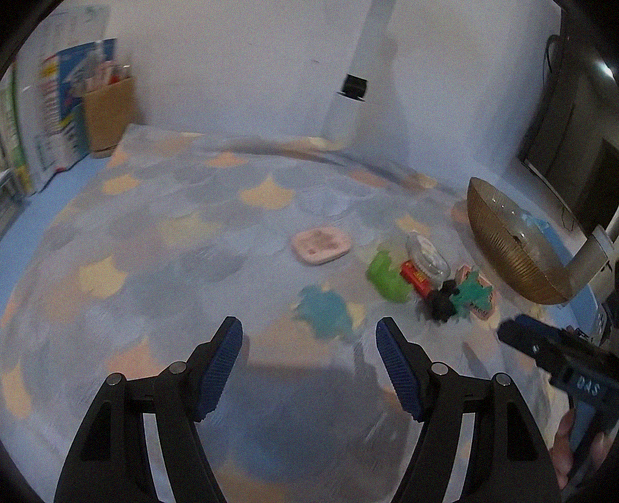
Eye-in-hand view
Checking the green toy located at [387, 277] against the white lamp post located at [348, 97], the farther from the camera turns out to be the white lamp post.
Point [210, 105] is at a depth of thirty-one centimetres.
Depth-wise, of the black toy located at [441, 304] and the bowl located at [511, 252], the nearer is the black toy.
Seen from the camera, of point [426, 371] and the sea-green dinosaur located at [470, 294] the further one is the sea-green dinosaur located at [470, 294].
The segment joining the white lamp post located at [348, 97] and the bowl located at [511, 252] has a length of twenty-eight centimetres.
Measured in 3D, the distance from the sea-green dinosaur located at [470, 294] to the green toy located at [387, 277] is nine centimetres.
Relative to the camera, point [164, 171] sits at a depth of twenty-four centimetres.
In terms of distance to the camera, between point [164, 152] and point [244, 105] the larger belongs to point [244, 105].
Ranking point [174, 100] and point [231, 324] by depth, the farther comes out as point [174, 100].
